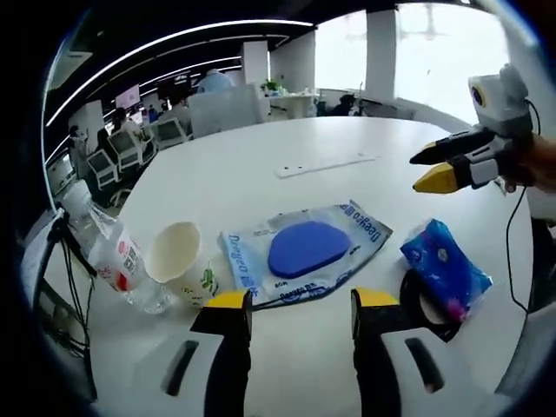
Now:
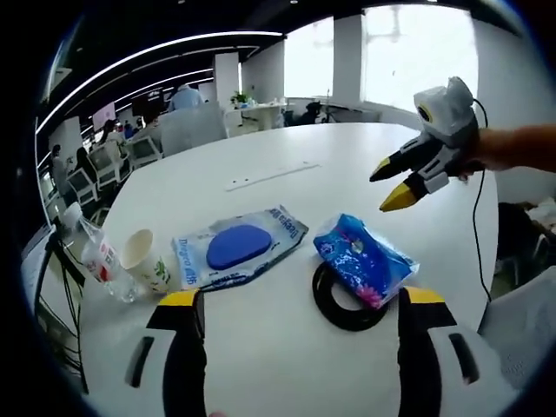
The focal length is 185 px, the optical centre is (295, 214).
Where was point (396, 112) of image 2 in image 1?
[430, 112]
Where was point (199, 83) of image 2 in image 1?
[227, 71]
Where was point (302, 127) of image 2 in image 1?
[344, 118]
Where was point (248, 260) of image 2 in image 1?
[324, 266]
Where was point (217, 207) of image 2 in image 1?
[271, 196]
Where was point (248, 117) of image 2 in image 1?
[276, 106]
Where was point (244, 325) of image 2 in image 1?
[326, 349]
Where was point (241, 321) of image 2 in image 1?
[322, 344]
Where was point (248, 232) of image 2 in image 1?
[321, 231]
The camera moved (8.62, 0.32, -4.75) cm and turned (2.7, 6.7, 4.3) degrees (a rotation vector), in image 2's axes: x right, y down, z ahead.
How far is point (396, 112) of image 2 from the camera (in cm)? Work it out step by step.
Same point in image 1: (430, 112)
Lens distortion: too large to triangulate
Depth by eye ≈ 189.6 cm
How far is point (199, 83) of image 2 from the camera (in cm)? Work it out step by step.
Same point in image 1: (227, 71)
Lens distortion: too large to triangulate
Depth by eye ≈ 407.7 cm
